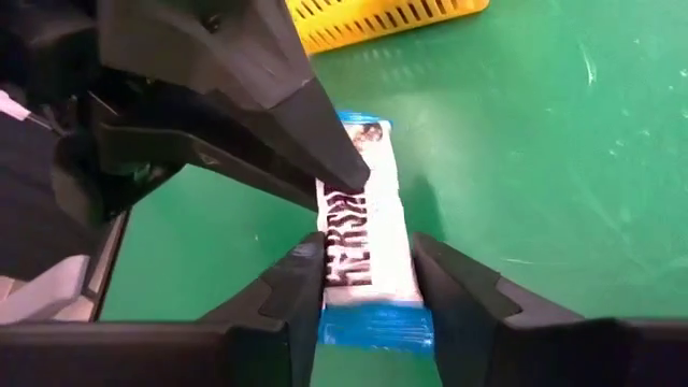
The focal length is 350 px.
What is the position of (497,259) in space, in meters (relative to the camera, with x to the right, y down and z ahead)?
(0.054, 0.024, 0.121)

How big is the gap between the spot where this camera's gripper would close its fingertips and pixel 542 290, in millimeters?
55

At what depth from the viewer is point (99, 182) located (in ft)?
0.433

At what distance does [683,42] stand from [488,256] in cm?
10.5

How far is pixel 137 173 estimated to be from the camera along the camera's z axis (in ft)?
0.446

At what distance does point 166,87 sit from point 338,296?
3.77 inches

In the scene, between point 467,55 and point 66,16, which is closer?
point 66,16

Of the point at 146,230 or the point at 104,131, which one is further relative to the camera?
the point at 146,230

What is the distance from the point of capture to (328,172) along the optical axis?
0.108 m

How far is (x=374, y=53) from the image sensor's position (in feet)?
0.726

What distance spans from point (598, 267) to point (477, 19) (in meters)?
0.142

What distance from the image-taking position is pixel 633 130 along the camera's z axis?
0.388 feet

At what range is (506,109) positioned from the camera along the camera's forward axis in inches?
5.86

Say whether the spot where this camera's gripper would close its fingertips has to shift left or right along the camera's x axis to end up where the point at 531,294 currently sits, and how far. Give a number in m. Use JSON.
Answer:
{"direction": "right", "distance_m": 0.026}

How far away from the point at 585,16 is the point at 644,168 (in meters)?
0.081

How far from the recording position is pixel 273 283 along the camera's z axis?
0.069 meters

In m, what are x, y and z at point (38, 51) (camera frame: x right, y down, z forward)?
(-0.080, -0.037, 0.089)

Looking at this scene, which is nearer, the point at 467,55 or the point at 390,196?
the point at 390,196

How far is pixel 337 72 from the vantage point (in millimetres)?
233

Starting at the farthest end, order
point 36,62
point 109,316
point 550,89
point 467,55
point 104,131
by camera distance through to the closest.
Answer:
point 109,316 → point 467,55 → point 550,89 → point 104,131 → point 36,62

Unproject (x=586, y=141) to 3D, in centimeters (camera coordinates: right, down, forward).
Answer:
(8.9, -1.9, 12.5)

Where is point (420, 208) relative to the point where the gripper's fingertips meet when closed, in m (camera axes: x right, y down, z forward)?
(0.023, -0.012, 0.038)

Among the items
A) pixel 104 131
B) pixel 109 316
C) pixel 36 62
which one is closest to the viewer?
pixel 36 62

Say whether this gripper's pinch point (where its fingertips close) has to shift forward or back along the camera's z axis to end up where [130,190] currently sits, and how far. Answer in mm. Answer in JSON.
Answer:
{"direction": "forward", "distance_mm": 30}

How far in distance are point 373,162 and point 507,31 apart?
0.362ft

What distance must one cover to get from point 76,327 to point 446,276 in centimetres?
6.7

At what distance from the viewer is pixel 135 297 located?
228 mm
